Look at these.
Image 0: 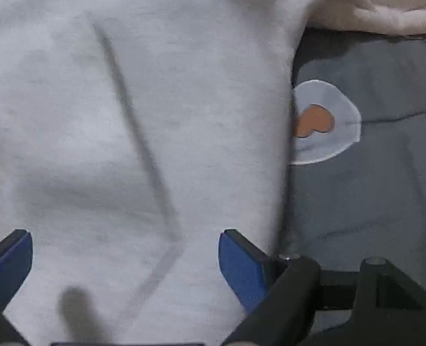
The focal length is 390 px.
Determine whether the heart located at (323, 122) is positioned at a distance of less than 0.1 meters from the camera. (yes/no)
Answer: no
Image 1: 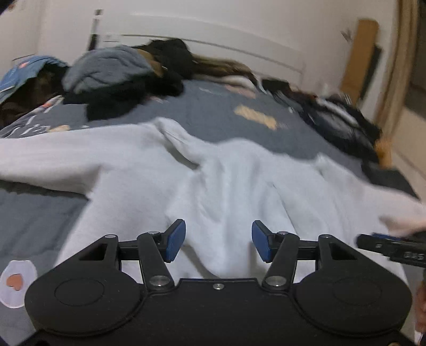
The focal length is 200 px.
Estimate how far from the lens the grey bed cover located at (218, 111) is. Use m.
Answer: 0.758 meters
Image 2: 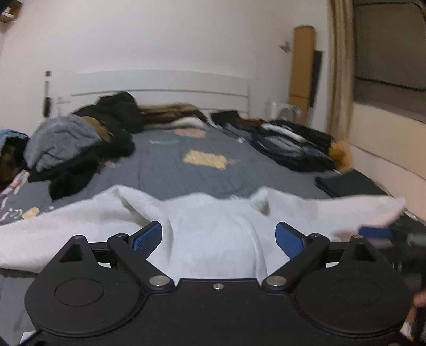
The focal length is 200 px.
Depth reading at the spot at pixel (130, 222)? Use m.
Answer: 0.413 meters
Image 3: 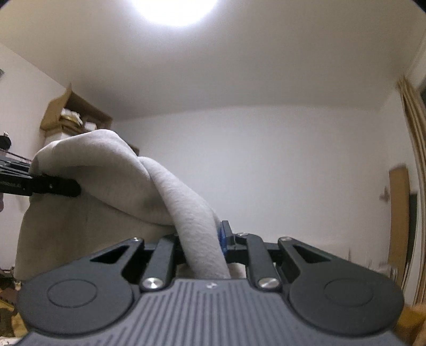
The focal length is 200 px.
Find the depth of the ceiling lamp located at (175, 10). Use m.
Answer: 1.080 meters
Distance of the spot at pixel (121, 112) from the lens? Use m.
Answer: 2.664 meters
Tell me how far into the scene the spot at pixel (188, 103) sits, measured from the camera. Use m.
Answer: 2.392 meters
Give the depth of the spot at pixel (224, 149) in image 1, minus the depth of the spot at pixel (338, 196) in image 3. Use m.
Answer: -1.383 meters
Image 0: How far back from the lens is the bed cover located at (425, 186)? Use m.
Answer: 0.199 meters
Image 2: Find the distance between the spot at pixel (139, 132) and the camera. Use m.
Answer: 1.307 meters
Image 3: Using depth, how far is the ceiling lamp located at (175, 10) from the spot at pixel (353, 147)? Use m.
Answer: 2.174 meters
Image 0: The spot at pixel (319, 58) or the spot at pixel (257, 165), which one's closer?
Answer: the spot at pixel (257, 165)
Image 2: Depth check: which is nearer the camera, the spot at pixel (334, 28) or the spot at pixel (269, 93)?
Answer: the spot at pixel (334, 28)
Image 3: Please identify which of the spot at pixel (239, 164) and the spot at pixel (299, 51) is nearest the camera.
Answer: the spot at pixel (299, 51)
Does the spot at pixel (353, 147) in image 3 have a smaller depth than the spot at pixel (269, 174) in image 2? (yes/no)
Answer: no
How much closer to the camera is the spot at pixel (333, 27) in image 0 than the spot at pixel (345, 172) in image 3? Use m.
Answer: 1.453 meters
